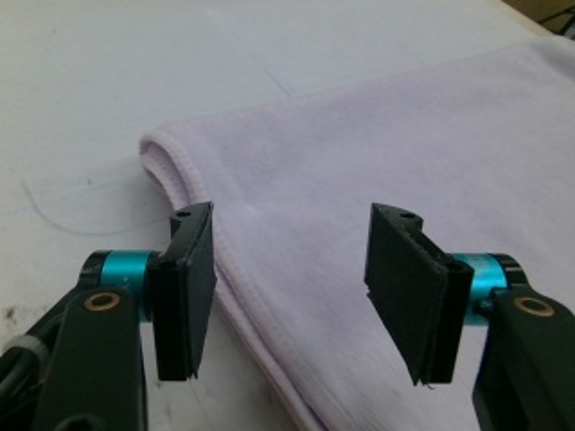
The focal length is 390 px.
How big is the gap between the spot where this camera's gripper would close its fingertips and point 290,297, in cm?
4.2

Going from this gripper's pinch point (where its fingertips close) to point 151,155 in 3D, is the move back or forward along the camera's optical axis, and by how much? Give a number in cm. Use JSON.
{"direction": "forward", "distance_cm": 2.1}

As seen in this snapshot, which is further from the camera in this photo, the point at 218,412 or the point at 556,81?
the point at 556,81

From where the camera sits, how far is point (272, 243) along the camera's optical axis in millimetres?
160

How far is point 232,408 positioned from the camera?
0.395ft

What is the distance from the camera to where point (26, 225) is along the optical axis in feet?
0.440

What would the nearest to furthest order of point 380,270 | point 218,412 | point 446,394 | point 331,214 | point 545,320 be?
point 545,320
point 380,270
point 218,412
point 446,394
point 331,214

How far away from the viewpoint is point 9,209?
5.35 inches

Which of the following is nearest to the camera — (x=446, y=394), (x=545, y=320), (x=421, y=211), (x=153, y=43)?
(x=545, y=320)

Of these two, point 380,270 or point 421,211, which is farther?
point 421,211

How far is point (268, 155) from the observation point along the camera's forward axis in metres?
0.182

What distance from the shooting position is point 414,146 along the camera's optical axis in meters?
0.230

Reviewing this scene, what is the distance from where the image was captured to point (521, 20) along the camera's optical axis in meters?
0.427

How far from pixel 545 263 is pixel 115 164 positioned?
21.2 centimetres

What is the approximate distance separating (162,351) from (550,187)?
257 mm

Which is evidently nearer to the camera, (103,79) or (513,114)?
(103,79)

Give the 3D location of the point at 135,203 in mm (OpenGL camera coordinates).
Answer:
(-62, 5, -154)

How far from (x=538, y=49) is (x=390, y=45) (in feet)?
0.452

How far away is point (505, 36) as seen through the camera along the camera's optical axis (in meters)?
0.384

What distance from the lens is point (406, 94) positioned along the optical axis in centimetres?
25.2

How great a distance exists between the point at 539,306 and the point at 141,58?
215mm

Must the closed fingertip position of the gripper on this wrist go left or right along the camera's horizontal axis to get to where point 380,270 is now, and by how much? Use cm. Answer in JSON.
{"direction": "right", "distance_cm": 2.3}

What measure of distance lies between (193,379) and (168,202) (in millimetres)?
72

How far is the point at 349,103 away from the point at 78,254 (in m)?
0.162

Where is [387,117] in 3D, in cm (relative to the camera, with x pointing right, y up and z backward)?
(5.8, 5.7, -23.4)

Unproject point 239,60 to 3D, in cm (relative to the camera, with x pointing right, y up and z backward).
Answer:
(-3.0, 9.5, -23.6)

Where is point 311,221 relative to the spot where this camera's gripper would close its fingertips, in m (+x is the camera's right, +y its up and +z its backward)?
(0.011, 0.005, -0.060)
